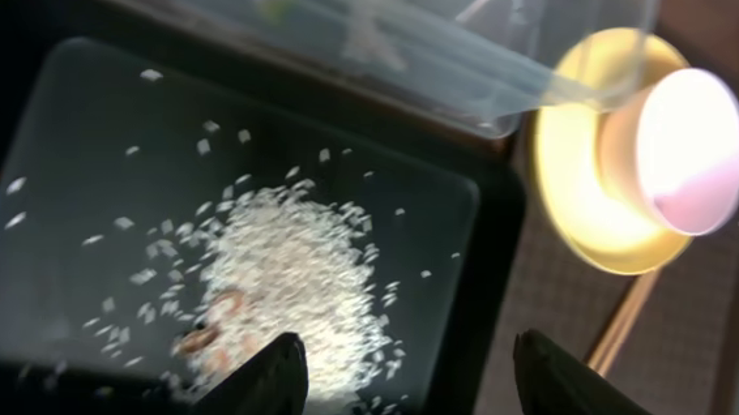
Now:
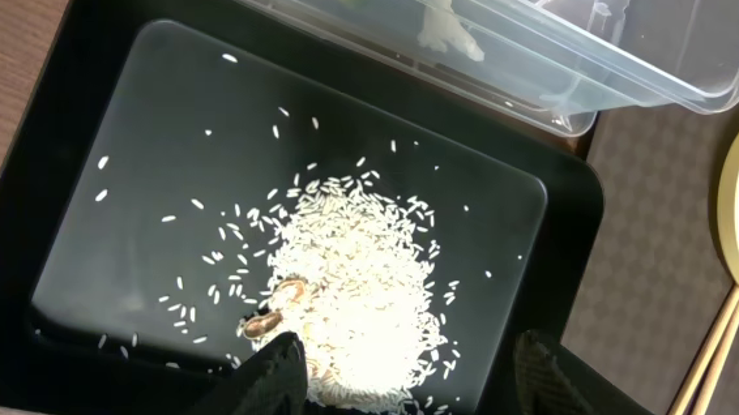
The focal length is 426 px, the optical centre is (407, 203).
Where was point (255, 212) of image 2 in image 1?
[186, 227]
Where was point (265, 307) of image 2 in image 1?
[202, 322]
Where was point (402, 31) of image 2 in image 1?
[326, 45]
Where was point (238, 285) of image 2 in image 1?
[172, 302]
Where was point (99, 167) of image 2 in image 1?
[11, 190]
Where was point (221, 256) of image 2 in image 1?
[153, 274]
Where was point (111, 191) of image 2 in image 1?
[28, 215]
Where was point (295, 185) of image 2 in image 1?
[227, 198]
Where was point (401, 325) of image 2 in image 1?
[342, 329]
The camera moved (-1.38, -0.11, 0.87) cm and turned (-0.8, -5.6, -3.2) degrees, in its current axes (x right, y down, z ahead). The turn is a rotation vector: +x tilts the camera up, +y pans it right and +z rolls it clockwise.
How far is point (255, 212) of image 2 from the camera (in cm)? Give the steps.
Same point in image 1: (186, 227)
Lens distortion: small
With the camera's turn undone = (186, 227) rotated by (0.8, 5.6, 3.2) degrees = (236, 209)
Shift in x = 236 - 255 = -19 px
Pixels from centre = 236 - 407 = -171 px
Depth = (focal length * move right - pixels from centre * move ahead) / shift = (426 * (-1.38) - (-171) * 0.87) / (-19) = (-587.88 - (-148.77)) / (-19) = -439.11 / (-19) = 23.1 cm
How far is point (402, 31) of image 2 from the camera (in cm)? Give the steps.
Same point in image 1: (326, 45)
Lens distortion: small
With the camera's turn undone = (326, 45) rotated by (0.8, 5.6, 3.2) degrees = (377, 37)
Shift in x = 377 - 402 = -25 px
Pixels from centre = 377 - 407 = -30 px
Depth = (focal length * move right - pixels from centre * move ahead) / shift = (426 * (-1.38) - (-30) * 0.87) / (-25) = (-587.88 - (-26.1)) / (-25) = -561.78 / (-25) = 22.5 cm
